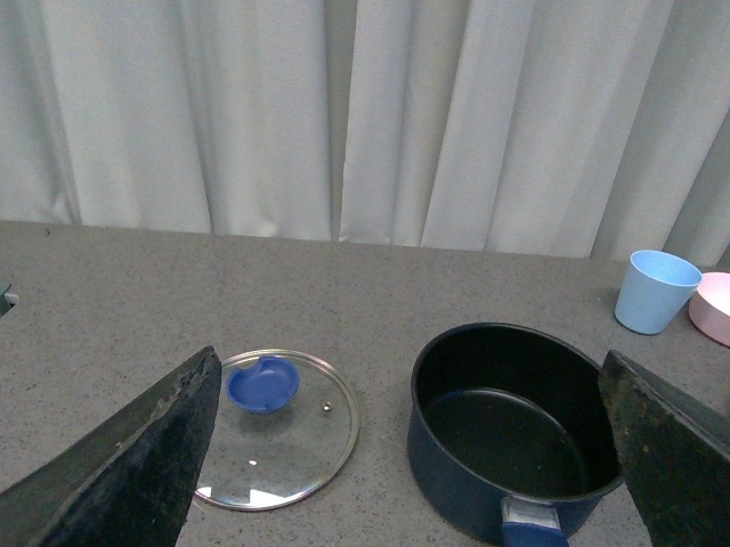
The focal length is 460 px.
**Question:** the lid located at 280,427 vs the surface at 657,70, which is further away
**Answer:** The surface at 657,70

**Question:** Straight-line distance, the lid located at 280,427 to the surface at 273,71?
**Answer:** 42.4 cm

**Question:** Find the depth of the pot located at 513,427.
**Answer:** 41.9 cm

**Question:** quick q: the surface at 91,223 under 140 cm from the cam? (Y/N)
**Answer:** Y

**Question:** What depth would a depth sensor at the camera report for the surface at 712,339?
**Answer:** 56.8 cm

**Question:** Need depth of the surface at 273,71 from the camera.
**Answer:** 56.4 cm

